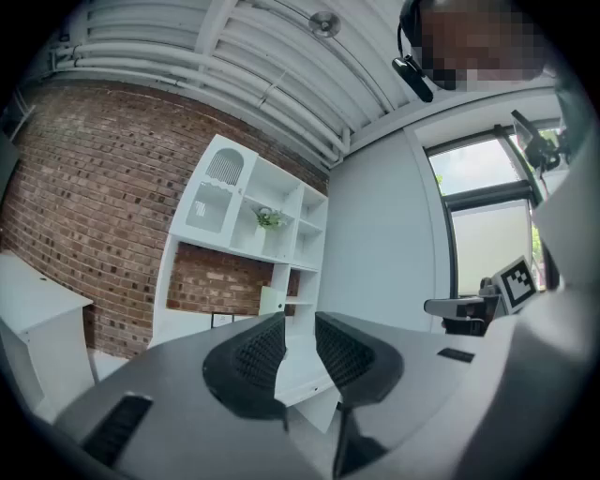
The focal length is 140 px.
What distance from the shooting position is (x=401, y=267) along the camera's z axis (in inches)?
36.92

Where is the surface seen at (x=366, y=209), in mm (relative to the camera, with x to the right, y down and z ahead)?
(656, -308, 1317)

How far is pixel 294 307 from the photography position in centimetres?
121.2

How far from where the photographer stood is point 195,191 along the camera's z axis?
24.43 inches

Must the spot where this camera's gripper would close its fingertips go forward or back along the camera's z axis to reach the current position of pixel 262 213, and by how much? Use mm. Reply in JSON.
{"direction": "forward", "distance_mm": 778}

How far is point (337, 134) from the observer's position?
156.2 cm

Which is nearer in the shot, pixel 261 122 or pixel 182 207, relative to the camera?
pixel 182 207

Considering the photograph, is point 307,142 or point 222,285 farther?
point 307,142

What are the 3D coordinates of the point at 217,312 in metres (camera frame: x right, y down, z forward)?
(-0.558, 0.487, 0.818)

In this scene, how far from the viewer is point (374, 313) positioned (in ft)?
3.27

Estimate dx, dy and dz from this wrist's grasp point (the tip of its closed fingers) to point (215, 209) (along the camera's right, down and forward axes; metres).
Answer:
(-0.459, -0.219, 0.572)

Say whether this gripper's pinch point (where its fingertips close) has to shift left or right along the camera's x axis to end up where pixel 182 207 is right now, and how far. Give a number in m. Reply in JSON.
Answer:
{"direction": "left", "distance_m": 0.589}

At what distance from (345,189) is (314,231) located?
0.77m

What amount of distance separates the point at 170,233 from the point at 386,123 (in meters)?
2.07

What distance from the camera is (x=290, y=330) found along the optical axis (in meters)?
1.01

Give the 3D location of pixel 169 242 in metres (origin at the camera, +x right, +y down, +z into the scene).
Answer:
(-0.621, 0.009, 0.534)

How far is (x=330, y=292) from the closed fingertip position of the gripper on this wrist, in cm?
140.5

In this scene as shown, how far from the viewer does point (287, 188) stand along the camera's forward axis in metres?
1.19

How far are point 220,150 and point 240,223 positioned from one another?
518mm

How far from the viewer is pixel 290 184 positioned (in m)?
1.13

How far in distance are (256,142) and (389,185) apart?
4.540ft

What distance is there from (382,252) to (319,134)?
1.49 metres

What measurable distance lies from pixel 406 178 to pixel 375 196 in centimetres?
33.4

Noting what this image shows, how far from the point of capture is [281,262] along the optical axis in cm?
95.1

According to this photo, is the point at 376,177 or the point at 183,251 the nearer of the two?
the point at 183,251

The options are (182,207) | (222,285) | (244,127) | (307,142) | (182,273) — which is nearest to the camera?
(182,207)

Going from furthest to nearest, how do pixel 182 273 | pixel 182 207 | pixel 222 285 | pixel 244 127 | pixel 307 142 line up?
pixel 307 142 > pixel 244 127 > pixel 222 285 > pixel 182 273 > pixel 182 207
